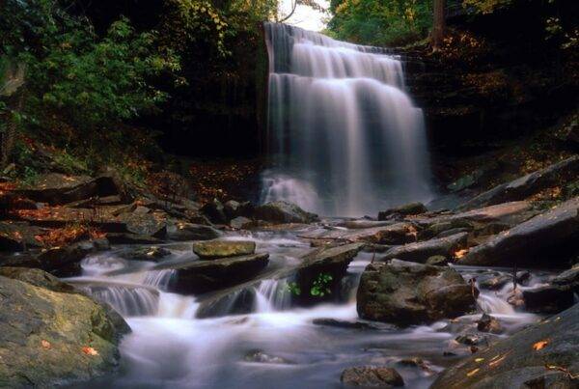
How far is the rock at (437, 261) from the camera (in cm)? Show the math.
Endpoints: (426, 260), (448, 260)
Physical size ≈ 31.4 cm
Apparent size = 448 − 426 = 22 px
Focal length ≈ 510 px
Depth = focal length × physical size / apparent size = 510 × 31.4 / 22 = 727.9 cm
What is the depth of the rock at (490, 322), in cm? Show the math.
Endpoints: (476, 327), (503, 327)
Physical size ≈ 27.6 cm
Apparent size = 503 − 476 = 27 px
Depth = focal length × physical size / apparent size = 510 × 27.6 / 27 = 521.3 cm
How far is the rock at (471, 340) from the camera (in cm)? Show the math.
Endpoints: (454, 339), (487, 339)
Physical size ≈ 31.6 cm
Apparent size = 487 − 454 = 33 px
Depth = focal length × physical size / apparent size = 510 × 31.6 / 33 = 488.4 cm
